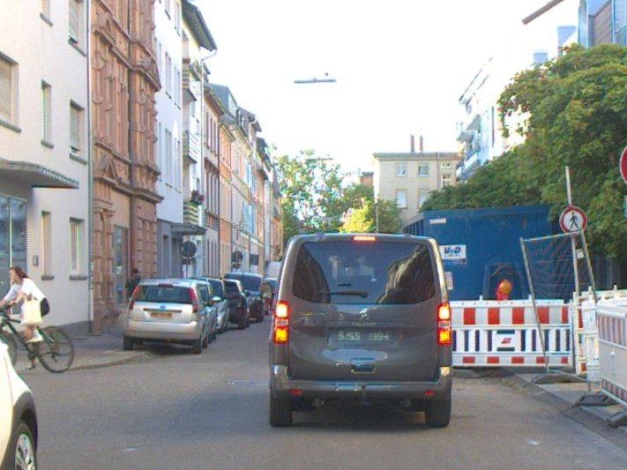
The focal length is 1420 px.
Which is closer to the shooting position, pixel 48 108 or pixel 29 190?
pixel 29 190

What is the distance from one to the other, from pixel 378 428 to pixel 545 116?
929cm

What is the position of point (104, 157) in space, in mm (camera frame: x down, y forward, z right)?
(-2062, 40088, -5815)

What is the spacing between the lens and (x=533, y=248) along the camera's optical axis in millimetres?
23705

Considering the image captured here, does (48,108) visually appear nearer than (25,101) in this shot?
No

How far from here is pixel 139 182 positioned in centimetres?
4627

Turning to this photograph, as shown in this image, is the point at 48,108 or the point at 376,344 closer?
the point at 376,344

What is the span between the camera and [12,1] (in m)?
29.5

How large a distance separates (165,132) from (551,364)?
35639mm

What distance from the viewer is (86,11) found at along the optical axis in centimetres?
3816

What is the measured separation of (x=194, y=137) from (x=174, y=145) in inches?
386

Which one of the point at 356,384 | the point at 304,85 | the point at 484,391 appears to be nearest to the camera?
the point at 356,384

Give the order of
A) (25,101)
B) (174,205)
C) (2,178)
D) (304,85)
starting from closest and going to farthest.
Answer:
1. (2,178)
2. (25,101)
3. (304,85)
4. (174,205)

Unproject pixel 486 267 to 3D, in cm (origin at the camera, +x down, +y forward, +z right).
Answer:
(52, 2366, 289)

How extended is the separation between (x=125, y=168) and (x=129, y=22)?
457 centimetres

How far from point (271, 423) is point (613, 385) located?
389cm

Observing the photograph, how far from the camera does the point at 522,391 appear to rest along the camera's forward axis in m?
19.7

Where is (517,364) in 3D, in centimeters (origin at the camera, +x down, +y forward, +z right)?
(191, 2193, 316)

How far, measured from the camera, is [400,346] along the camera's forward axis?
13.9m

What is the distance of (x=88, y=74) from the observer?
38.3 m

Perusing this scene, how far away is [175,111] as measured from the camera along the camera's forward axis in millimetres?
59431

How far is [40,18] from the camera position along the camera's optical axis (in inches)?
1268

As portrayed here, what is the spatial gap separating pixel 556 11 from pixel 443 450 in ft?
214
